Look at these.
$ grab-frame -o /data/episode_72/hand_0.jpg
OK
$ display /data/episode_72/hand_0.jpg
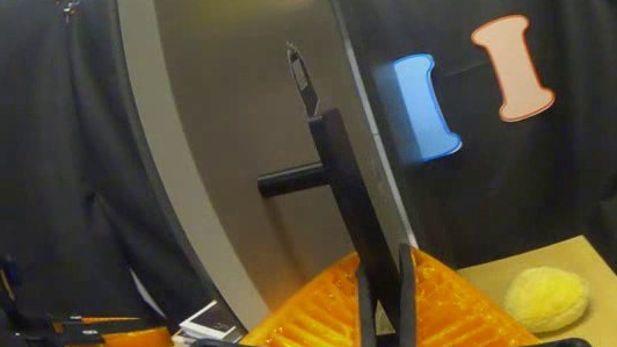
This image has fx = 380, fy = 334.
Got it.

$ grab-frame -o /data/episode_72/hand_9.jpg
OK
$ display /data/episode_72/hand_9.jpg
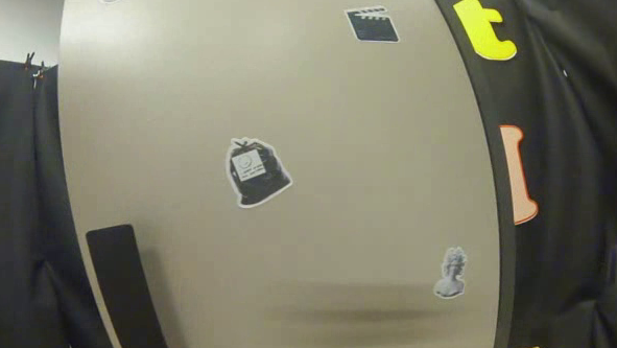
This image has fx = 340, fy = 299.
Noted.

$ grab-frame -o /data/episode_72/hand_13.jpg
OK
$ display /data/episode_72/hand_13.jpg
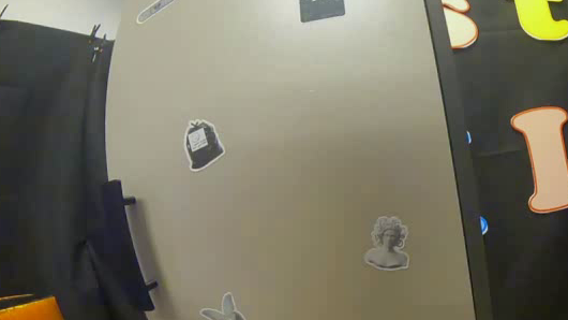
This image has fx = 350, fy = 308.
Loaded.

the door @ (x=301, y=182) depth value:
286mm
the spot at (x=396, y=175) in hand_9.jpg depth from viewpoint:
245mm
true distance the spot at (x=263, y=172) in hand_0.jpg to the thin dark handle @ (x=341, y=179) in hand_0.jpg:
37mm
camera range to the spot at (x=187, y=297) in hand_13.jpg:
325mm
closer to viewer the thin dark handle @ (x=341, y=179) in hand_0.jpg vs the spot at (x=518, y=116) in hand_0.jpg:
the thin dark handle @ (x=341, y=179) in hand_0.jpg
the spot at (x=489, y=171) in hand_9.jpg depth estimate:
243mm
